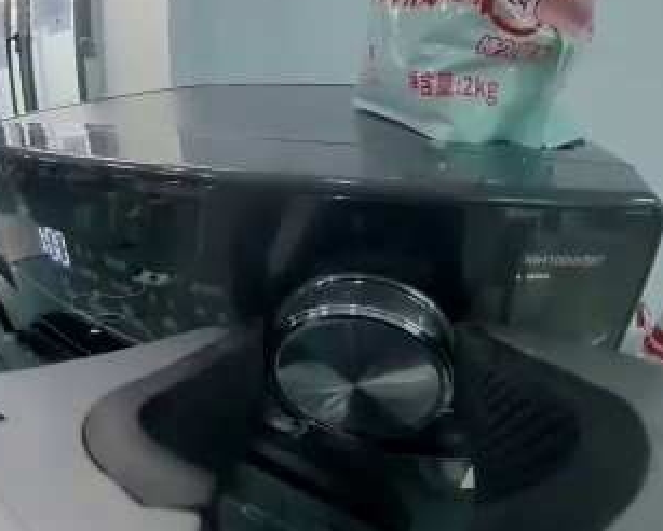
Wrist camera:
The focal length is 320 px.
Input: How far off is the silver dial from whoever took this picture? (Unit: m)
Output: Around 0.11m
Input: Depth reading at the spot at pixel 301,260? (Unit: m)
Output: Around 0.12m
